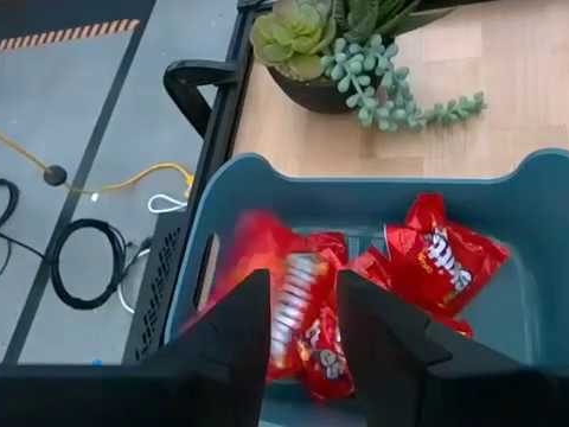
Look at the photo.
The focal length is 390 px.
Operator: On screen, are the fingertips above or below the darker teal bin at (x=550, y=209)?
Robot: below
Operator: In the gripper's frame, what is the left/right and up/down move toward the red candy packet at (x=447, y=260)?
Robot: right by 8.4 cm, down by 3.9 cm
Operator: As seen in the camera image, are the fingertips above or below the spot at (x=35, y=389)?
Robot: above
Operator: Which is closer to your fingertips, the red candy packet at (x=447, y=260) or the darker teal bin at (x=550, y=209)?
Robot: the red candy packet
